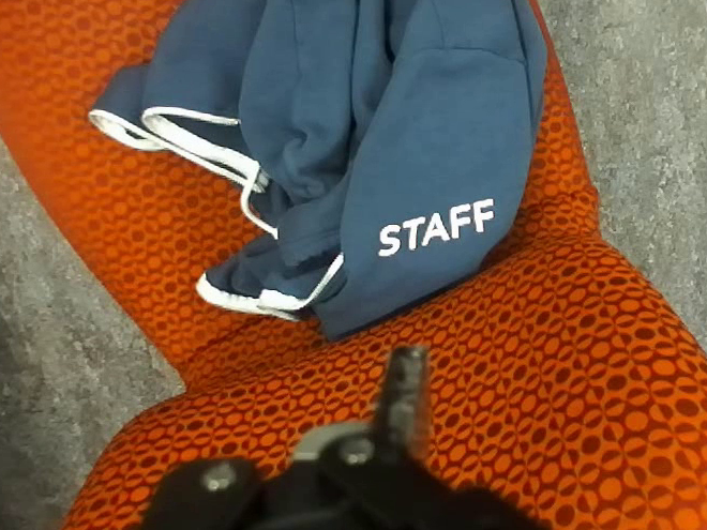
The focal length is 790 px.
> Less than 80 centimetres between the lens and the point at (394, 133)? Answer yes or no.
Yes
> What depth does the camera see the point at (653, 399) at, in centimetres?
About 42.7 centimetres
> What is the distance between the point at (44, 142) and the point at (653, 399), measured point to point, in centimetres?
About 59.6 centimetres
